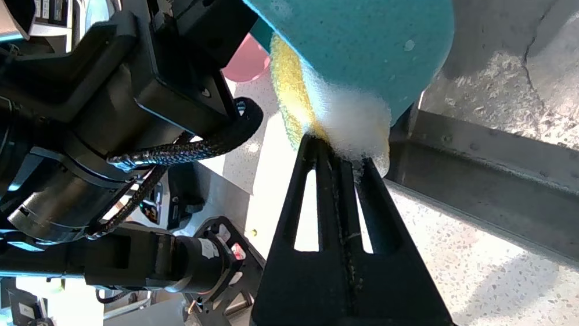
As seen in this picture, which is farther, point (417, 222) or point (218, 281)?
point (218, 281)

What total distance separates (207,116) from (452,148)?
1.531 ft

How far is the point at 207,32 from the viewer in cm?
17.7

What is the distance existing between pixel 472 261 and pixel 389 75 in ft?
0.89

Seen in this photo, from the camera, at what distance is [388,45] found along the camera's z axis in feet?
0.40

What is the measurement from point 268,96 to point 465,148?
29.1cm

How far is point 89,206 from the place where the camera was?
213 millimetres

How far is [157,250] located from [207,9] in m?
0.41

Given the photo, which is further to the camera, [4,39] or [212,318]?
[212,318]

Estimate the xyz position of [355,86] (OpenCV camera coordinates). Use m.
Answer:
(0.022, -0.026, 0.126)

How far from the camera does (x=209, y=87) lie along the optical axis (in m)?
0.18

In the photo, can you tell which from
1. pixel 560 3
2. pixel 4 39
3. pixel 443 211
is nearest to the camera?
pixel 4 39

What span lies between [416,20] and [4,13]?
6.03 inches

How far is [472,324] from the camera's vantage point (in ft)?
1.11

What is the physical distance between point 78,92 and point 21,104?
0.03 metres

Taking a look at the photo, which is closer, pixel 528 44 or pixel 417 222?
pixel 417 222

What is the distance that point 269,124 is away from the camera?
0.53 metres

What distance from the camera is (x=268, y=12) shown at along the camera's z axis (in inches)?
4.18

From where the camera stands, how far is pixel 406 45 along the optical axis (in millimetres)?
125

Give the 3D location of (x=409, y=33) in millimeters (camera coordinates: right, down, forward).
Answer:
(40, -43, 123)

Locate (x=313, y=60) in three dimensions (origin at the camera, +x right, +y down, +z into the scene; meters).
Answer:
(0.007, -0.032, 0.117)

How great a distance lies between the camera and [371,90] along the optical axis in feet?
0.42

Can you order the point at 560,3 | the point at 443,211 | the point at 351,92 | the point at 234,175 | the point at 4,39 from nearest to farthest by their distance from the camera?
the point at 351,92 → the point at 4,39 → the point at 443,211 → the point at 560,3 → the point at 234,175
